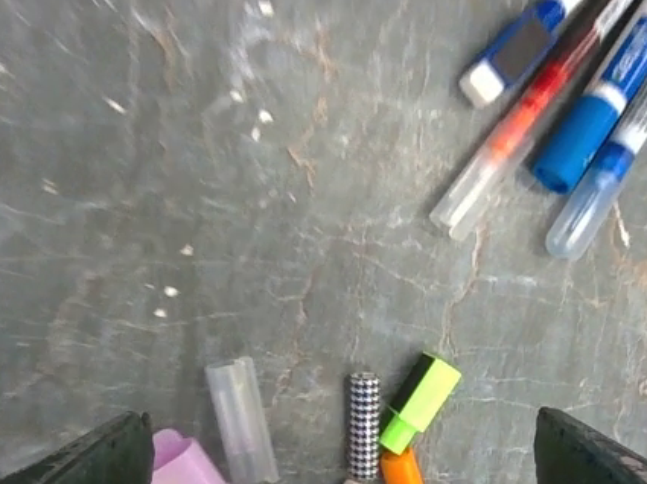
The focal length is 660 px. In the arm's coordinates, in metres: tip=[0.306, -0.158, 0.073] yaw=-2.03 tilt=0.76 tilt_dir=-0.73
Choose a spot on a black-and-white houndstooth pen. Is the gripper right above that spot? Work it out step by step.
Black-and-white houndstooth pen: pixel (364, 382)
Spot straight below the gripper: (291, 368)
Error right in the image ≈ 0.023 m
Error up in the image ≈ -0.005 m
Image right, in the arm's axes = (cos(yaw), sin(yaw)) = (cos(-2.03), sin(-2.03)) = (-0.443, -0.896)
Image up, in the arm's axes = (-sin(yaw), cos(yaw)) = (0.896, -0.443)
Move = error right * image right + error up * image up = 0.023 * (-0.443, -0.896) + (-0.005) * (0.896, -0.443) = (-0.015, -0.018) m
Target = tip + move = (0.306, -0.158) + (-0.015, -0.018) = (0.291, -0.176) m
Length of the move = sqrt((-0.015)^2 + (-0.018)^2) = 0.023 m
Lined up (within 0.02 m)? 0.023 >= 0.02, so no
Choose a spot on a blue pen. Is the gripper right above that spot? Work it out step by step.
Blue pen: pixel (583, 131)
Spot straight below the gripper: (291, 368)
Error right in the image ≈ 0.097 m
Error up in the image ≈ 0.076 m
Image right, in the arm's axes = (cos(yaw), sin(yaw)) = (cos(-2.03), sin(-2.03)) = (-0.443, -0.896)
Image up, in the arm's axes = (-sin(yaw), cos(yaw)) = (0.896, -0.443)
Move = error right * image right + error up * image up = 0.097 * (-0.443, -0.896) + 0.076 * (0.896, -0.443) = (0.025, -0.121) m
Target = tip + move = (0.306, -0.158) + (0.025, -0.121) = (0.331, -0.279) m
Length of the move = sqrt(0.025^2 + (-0.121)^2) = 0.124 m
Lined up (within 0.02 m)? 0.124 >= 0.02, so no
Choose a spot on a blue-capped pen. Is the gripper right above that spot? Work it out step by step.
Blue-capped pen: pixel (579, 219)
Spot straight below the gripper: (291, 368)
Error right in the image ≈ 0.100 m
Error up in the image ≈ 0.047 m
Image right, in the arm's axes = (cos(yaw), sin(yaw)) = (cos(-2.03), sin(-2.03)) = (-0.443, -0.896)
Image up, in the arm's axes = (-sin(yaw), cos(yaw)) = (0.896, -0.443)
Move = error right * image right + error up * image up = 0.100 * (-0.443, -0.896) + 0.047 * (0.896, -0.443) = (-0.002, -0.110) m
Target = tip + move = (0.306, -0.158) + (-0.002, -0.110) = (0.304, -0.268) m
Length of the move = sqrt((-0.002)^2 + (-0.110)^2) = 0.110 m
Lined up (within 0.02 m)? 0.110 >= 0.02, so no
